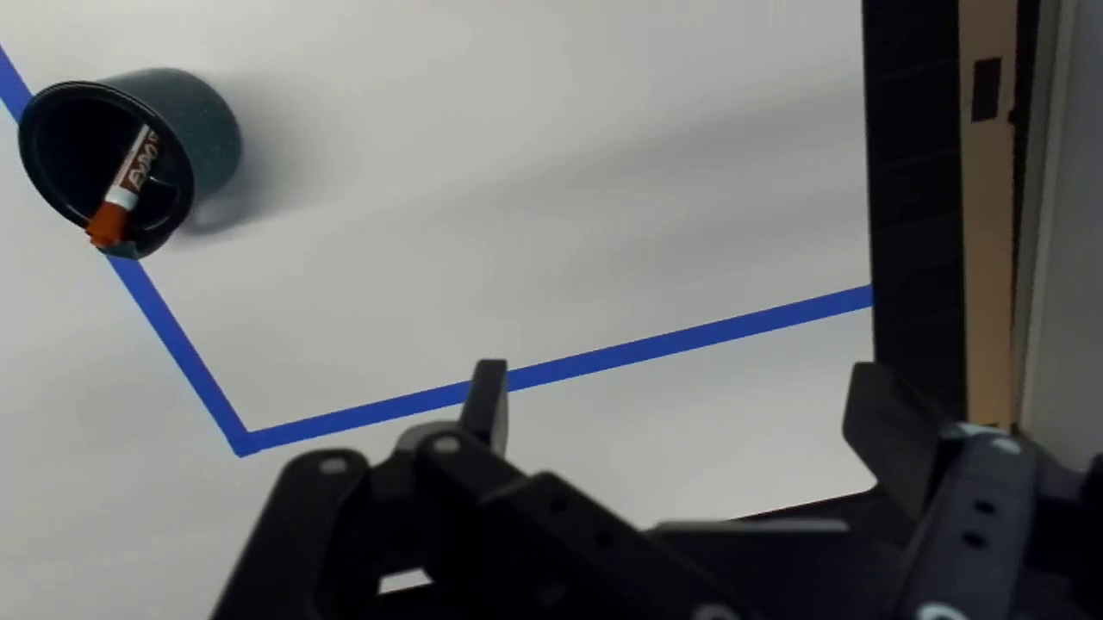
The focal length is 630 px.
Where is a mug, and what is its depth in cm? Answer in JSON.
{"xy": [197, 120], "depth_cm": 42.5}
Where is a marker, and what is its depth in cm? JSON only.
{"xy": [137, 168], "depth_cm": 42.0}
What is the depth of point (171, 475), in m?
0.644
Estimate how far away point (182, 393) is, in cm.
59.4
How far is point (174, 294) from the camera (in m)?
0.543
